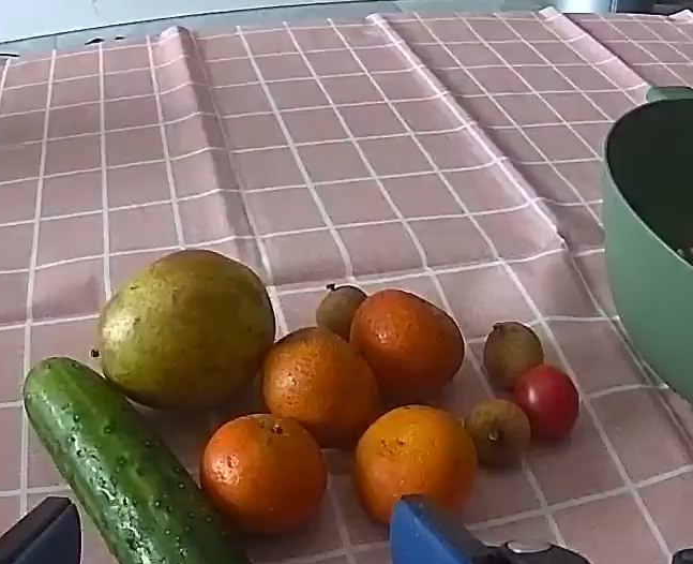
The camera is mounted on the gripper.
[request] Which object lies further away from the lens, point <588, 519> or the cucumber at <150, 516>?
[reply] Point <588, 519>
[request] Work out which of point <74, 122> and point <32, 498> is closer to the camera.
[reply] Point <32, 498>
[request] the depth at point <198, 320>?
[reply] Roughly 28.1 centimeters
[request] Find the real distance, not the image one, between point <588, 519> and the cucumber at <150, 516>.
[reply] Roughly 16.1 centimeters
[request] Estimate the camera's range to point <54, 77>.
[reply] Roughly 55.8 centimeters
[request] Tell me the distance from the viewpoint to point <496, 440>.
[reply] Roughly 29.2 centimeters
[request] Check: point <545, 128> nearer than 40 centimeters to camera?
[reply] Nope
